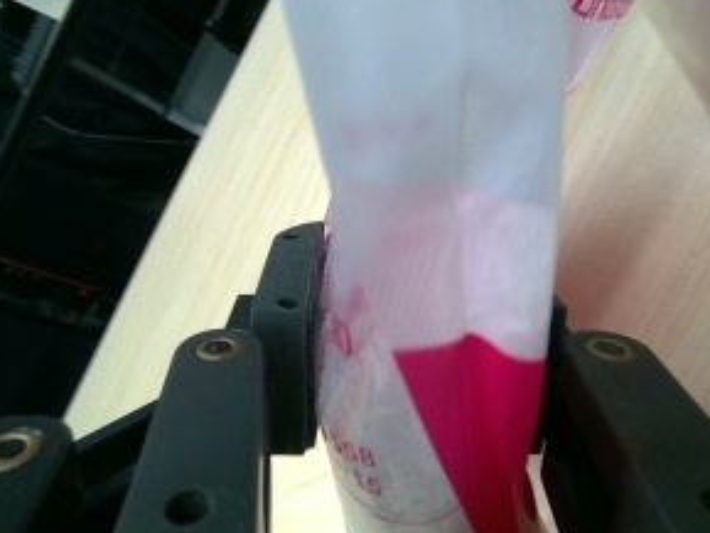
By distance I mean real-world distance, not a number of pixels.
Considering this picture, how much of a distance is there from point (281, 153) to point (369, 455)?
31.8 centimetres

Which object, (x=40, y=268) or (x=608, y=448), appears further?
(x=40, y=268)

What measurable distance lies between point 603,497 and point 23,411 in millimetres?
1553

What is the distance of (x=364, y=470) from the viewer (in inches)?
2.78

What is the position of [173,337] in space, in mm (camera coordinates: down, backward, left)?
(53, -393, 134)

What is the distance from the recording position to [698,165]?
0.512 feet

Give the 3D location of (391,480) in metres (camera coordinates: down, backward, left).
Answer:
(0.028, -0.069, -0.005)

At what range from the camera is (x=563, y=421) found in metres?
0.076

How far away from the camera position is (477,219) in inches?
2.43

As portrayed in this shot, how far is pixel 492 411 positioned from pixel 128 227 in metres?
1.873

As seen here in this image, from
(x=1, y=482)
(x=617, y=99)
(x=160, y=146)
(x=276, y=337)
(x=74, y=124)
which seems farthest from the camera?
(x=160, y=146)

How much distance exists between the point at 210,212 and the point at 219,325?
117 mm

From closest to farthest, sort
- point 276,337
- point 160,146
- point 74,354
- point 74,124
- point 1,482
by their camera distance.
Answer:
point 1,482 < point 276,337 < point 74,354 < point 74,124 < point 160,146

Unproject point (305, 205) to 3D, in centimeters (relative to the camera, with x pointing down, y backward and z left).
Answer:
(-3.6, -31.6, 2.9)

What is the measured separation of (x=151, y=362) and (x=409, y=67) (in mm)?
398

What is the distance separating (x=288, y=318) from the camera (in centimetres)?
8.3

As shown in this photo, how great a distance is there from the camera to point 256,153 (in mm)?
397

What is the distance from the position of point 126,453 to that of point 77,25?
130.1 centimetres

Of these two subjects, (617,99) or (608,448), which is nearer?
(608,448)

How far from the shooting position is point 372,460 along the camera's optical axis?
0.227 feet

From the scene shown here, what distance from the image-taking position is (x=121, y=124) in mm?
1737

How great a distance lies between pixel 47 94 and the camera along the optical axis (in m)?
1.108

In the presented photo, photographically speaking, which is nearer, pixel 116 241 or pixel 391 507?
pixel 391 507
